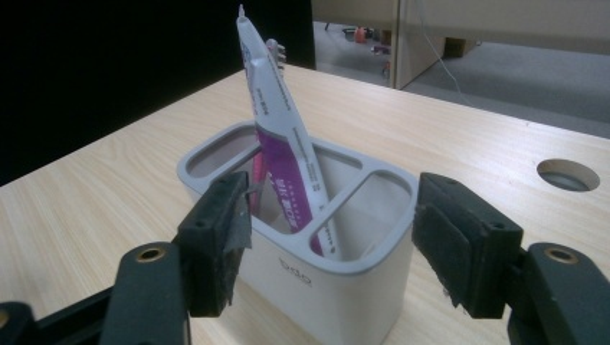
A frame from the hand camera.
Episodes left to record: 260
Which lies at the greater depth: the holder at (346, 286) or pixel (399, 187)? pixel (399, 187)
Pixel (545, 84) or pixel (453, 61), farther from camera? pixel (453, 61)
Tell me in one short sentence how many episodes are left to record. There are 260 episodes left to record.
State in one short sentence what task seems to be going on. The gripper seems to be handling a toothbrush holder with a toothpaste tube in it.
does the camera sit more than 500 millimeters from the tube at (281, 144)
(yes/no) no
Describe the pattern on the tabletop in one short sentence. The tabletop has a light wood-grain pattern.
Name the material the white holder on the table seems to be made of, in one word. Plastic
